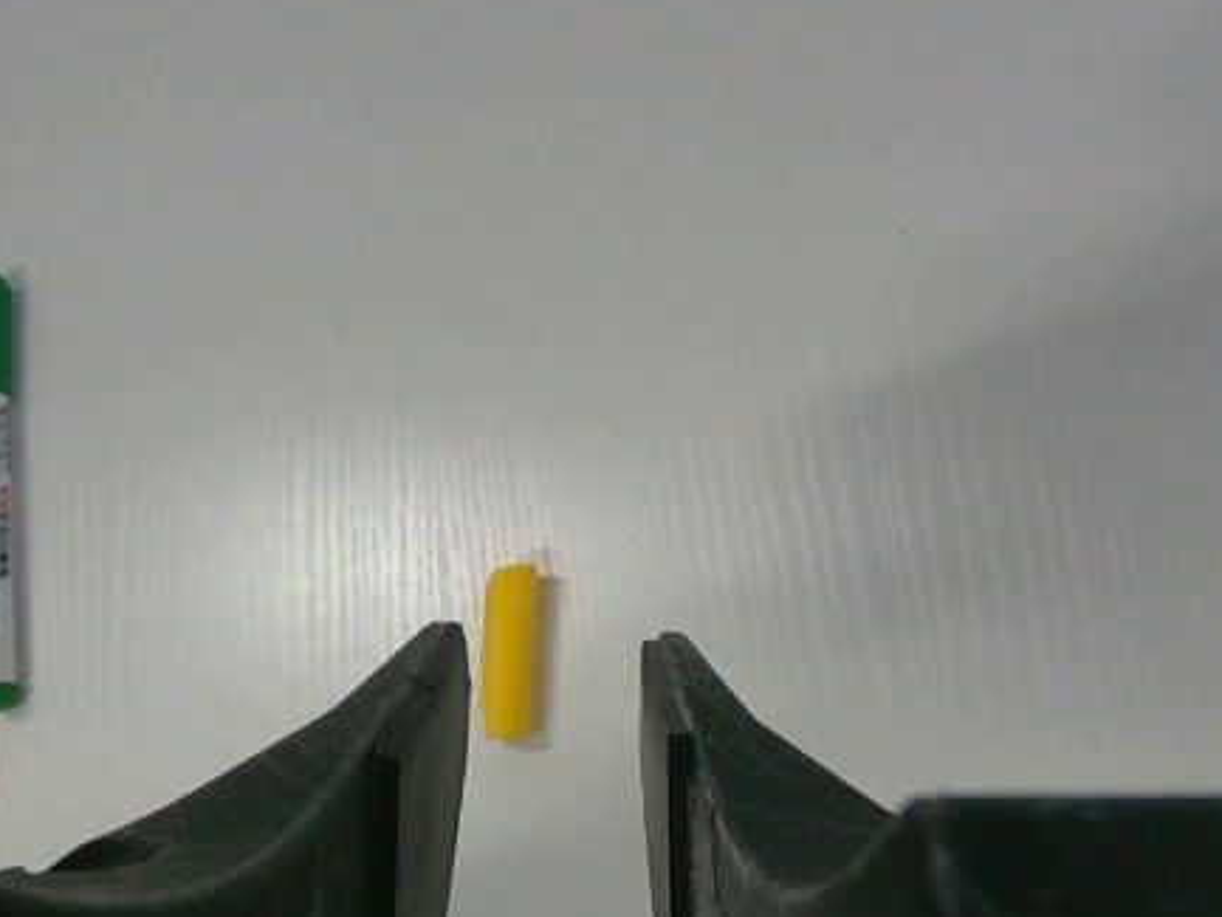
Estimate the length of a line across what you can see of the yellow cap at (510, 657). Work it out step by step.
True size ≈ 4.3 cm
Edges: (507, 743), (514, 563)
Size in the image = √((514 - 507)² + (743 - 563)²) = 180 px
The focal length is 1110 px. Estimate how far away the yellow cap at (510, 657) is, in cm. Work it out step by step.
Distance = focal length · true size / size in the image = 1110 · 4.3 / 180 = 26.5 cm
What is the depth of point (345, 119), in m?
0.325
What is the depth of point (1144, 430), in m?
0.233
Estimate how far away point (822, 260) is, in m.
0.265
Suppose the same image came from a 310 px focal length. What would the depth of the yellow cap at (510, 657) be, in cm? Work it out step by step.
Distance = focal length · true size / size in the image = 310 · 4.3 / 180 = 7.4 cm
